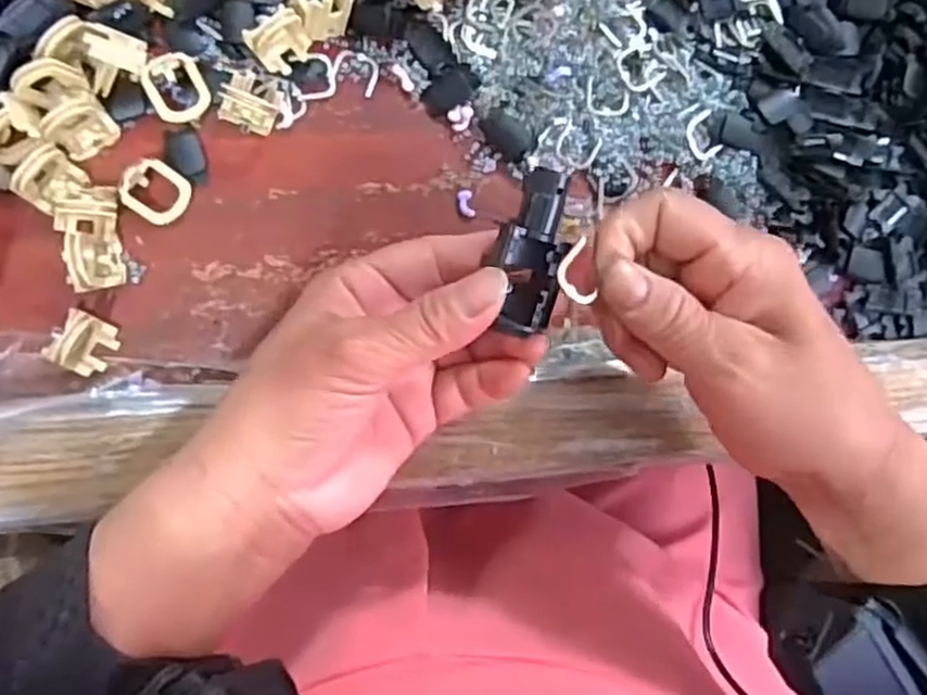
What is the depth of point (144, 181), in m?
0.29
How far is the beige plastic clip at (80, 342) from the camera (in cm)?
28.4
